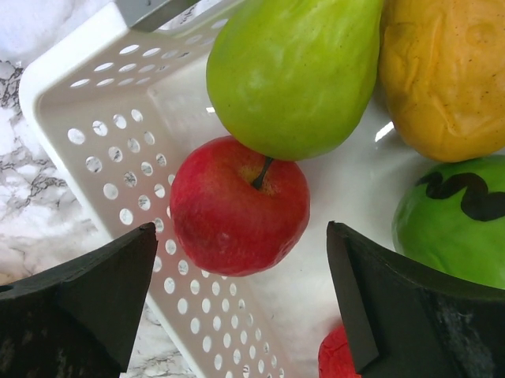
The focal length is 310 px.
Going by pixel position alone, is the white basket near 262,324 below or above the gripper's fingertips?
Below
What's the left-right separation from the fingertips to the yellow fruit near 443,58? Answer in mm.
Right by 72 mm
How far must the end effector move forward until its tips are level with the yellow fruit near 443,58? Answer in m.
0.02 m
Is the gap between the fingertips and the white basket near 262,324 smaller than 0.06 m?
Nope
